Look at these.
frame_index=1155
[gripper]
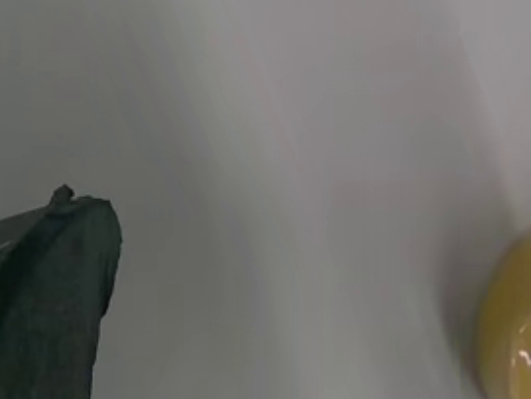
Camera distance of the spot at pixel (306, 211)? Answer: 0.133 m
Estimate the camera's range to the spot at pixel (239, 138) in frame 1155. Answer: 0.131 m
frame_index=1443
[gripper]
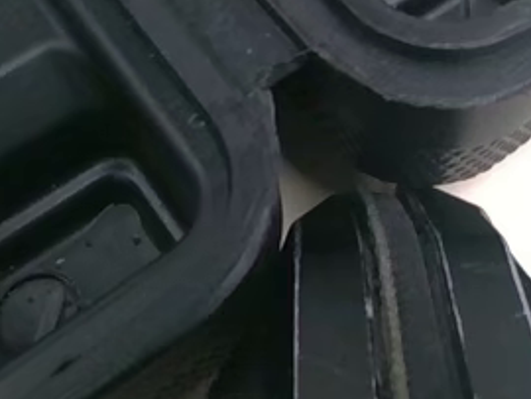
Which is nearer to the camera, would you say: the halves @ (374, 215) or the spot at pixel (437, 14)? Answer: the halves @ (374, 215)
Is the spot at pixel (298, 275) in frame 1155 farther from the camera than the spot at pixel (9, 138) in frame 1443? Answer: yes
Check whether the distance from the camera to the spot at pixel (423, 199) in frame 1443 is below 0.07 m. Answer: no
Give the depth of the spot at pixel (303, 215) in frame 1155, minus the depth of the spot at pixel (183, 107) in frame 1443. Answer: 0.056 m
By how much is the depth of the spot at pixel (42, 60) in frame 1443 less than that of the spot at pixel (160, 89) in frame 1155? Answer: 0.038 m
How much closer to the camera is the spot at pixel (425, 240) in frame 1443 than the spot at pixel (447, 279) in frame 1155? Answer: 0.061 m
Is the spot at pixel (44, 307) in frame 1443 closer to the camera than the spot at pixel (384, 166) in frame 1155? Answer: yes
